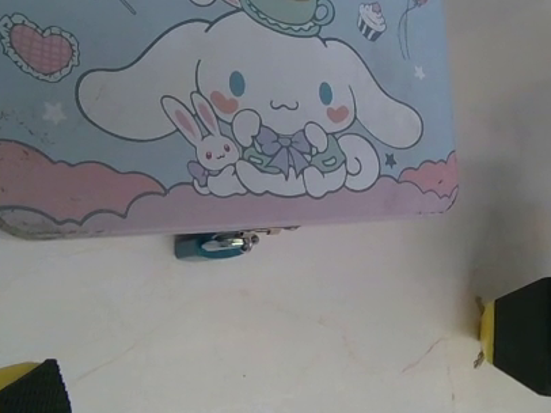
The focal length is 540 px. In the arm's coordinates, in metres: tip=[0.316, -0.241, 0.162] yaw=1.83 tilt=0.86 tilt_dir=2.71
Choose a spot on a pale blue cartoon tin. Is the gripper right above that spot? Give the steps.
Pale blue cartoon tin: pixel (209, 41)
Going straight down, the gripper lands at: (107, 332)
Error right in the image ≈ 0.006 m
Error up in the image ≈ 0.093 m
Image right, in the arm's axes = (cos(yaw), sin(yaw)) = (cos(1.83), sin(1.83)) = (-0.256, 0.967)
Image up, in the arm's axes = (-sin(yaw), cos(yaw)) = (-0.967, -0.256)
Move = error right × image right + error up × image up = 0.006 × (-0.256, 0.967) + 0.093 × (-0.967, -0.256) = (-0.091, -0.018) m
New position = tip + move = (0.316, -0.241) + (-0.091, -0.018) = (0.225, -0.259) m
Length of the move = √((-0.091)² + (-0.018)²) = 0.093 m
Lined up (within 0.02 m)? 0.093 ≥ 0.02, so no
